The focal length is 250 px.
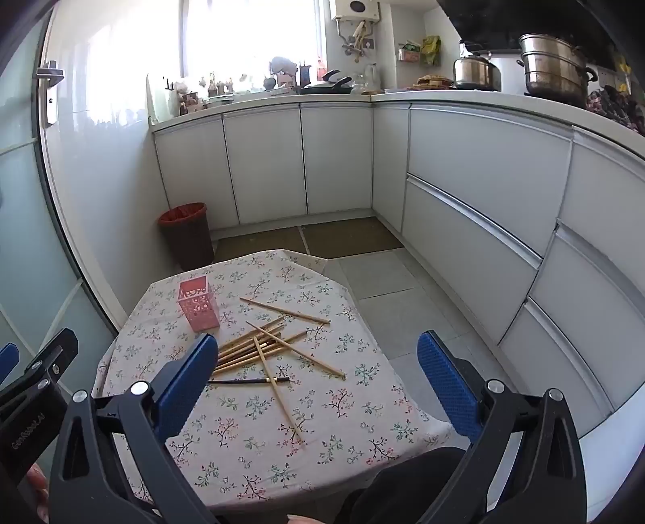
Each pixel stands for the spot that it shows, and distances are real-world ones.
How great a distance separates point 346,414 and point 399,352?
45.0 centimetres

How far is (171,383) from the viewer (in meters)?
0.069

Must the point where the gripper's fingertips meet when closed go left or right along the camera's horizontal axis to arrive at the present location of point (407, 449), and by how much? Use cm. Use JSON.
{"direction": "right", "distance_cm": 13.7}

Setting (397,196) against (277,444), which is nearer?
(277,444)

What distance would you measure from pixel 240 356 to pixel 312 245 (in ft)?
3.008

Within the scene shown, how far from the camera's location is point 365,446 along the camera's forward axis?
1.003ft

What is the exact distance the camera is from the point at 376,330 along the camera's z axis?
83.4 centimetres

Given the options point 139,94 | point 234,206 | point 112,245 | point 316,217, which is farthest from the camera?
point 316,217

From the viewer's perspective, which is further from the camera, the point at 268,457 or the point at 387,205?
the point at 387,205

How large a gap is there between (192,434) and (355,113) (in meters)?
1.462

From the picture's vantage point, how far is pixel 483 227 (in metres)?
0.624

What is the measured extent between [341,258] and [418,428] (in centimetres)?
95.4

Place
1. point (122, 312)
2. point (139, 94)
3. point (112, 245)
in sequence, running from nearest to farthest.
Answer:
point (122, 312) → point (112, 245) → point (139, 94)

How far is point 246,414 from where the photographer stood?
0.358m

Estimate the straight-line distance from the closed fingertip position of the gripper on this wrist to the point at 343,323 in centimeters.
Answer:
41.0

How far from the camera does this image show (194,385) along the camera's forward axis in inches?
3.16

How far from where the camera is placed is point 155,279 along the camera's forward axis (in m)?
0.991

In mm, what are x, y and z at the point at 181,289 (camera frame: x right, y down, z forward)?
(-312, 52, 503)

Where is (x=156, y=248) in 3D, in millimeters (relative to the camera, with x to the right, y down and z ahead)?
(-798, -91, 1034)

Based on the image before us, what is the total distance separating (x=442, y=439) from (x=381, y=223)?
4.328 ft

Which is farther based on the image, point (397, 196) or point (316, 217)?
point (316, 217)

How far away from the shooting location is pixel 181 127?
3.284ft

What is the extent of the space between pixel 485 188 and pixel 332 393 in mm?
671

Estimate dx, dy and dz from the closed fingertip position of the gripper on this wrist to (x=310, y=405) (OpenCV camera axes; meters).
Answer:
(-0.015, 0.198, 0.244)

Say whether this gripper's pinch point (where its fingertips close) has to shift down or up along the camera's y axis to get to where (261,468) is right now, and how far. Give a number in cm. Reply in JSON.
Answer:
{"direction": "down", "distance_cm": 26.9}

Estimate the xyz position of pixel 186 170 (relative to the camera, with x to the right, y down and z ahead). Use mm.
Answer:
(-712, -519, 1139)

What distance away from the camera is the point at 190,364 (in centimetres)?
8.1
